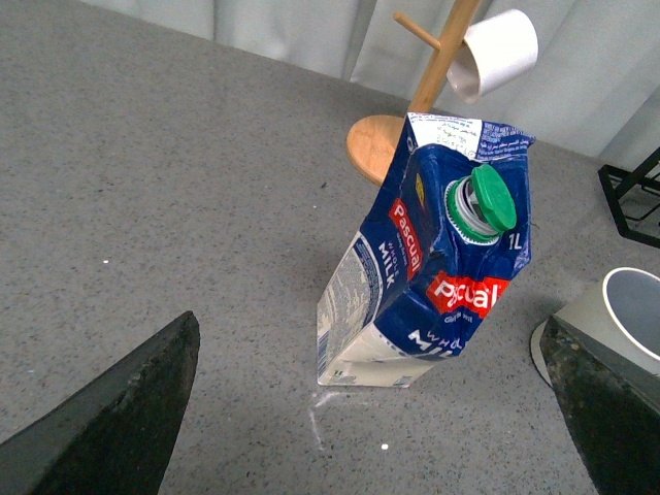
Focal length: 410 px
**Question:** How far is the wooden mug tree in front of your fingers, counting only the direction they point? Use centimeters. Leave out the unit.
**Answer:** 41.5

**Question:** How far is the small white cup located at (498, 51) in front of your fingers, counting only the direction they point? Use centimeters. Leave out the unit.
**Answer:** 34.8

**Question:** How far is the green cap located at (493, 196) in front of your fingers, counting only the direction they point? Use centimeters. Leave out the unit.
**Answer:** 8.0

